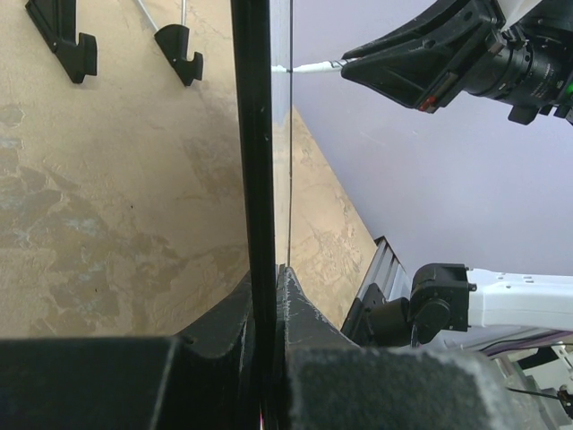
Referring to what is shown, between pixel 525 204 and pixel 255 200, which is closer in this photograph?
pixel 255 200

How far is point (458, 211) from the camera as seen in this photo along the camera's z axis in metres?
0.695

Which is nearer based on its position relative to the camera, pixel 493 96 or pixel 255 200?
pixel 255 200

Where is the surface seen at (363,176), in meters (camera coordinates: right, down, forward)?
(0.152, -0.087, 0.741)

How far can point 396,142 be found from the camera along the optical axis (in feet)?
2.290

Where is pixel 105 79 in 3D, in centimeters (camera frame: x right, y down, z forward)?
(-17.5, -13.0, 32.3)

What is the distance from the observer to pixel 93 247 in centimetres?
24.3

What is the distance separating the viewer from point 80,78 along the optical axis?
0.292 metres

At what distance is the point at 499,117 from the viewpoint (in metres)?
0.622

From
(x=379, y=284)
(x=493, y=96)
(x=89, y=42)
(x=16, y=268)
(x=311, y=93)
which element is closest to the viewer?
(x=16, y=268)

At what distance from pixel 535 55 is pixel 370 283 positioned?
39.3 cm

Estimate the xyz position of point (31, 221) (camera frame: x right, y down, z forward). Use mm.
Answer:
(-165, 2, 218)

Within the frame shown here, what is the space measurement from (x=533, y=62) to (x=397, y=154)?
1.277ft

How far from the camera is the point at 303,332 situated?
8.1 centimetres

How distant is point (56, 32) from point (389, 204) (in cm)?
61.9

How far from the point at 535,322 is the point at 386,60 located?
1.107 ft

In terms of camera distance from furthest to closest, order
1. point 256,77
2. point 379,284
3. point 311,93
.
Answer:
point 311,93
point 379,284
point 256,77

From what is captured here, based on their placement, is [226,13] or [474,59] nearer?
[474,59]

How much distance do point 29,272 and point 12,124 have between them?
10.7cm

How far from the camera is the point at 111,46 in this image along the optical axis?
351 millimetres

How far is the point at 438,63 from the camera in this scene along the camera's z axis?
308mm

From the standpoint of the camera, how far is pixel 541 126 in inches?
23.69

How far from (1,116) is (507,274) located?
52.2 cm
